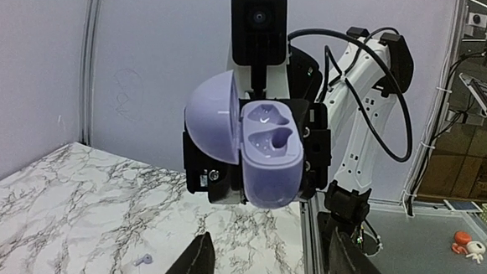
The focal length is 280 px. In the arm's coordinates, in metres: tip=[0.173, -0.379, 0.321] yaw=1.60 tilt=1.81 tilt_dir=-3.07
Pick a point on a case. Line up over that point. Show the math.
Case: pixel (270, 164)
Where the gripper would land: (271, 247)
Error right in the picture ≈ -0.007 m
Error up in the picture ≈ -0.002 m
Picture right, in the arm's axes = (cos(yaw), sin(yaw)) = (cos(1.60), sin(1.60)) = (-0.029, 1.000)
Picture up, in the arm's axes = (-sin(yaw), cos(yaw)) = (-1.000, -0.029)
Move = error right × picture right + error up × picture up = -0.007 × (-0.029, 1.000) + (-0.002) × (-1.000, -0.029) = (0.002, -0.007) m
Goal = tip + move = (0.173, -0.379) + (0.002, -0.007) = (0.175, -0.386) m
Length of the move = √(0.002² + (-0.007)²) = 0.007 m
Lined up already (within 0.02 m)? 0.007 < 0.02, so yes
